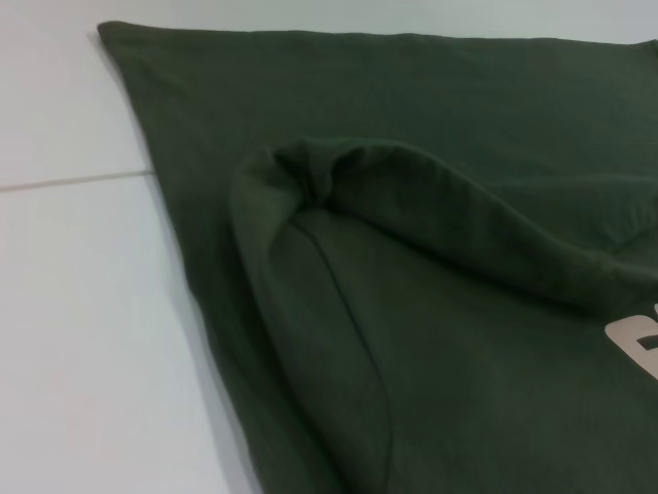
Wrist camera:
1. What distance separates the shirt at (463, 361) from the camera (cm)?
Approximately 25.8 cm.
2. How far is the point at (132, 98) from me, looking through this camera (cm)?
I'd say 35.5 cm.
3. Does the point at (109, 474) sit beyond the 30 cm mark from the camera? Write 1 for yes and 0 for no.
0
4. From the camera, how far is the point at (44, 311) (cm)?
The camera is 24.0 cm from the point at (44, 311).
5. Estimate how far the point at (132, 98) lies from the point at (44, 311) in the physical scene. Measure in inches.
Close to 6.2 in.
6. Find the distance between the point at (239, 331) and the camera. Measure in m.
Roughly 0.246 m.
